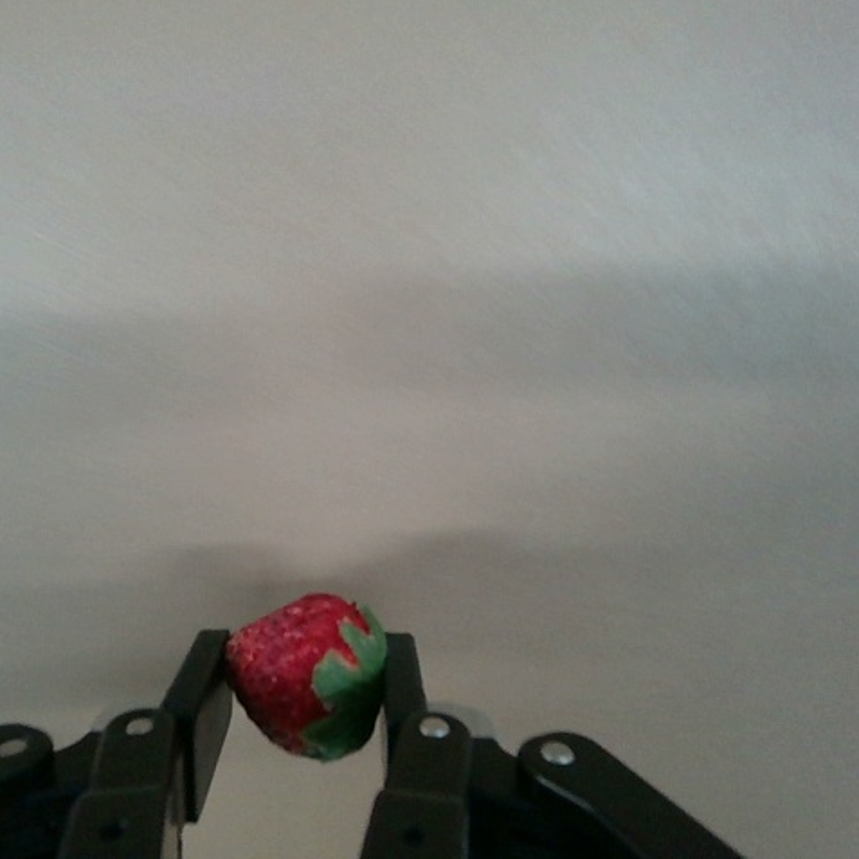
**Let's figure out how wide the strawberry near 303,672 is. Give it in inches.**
About 1.2 inches, judging by the image.

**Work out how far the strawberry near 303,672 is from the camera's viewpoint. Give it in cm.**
The depth is 13.3 centimeters.

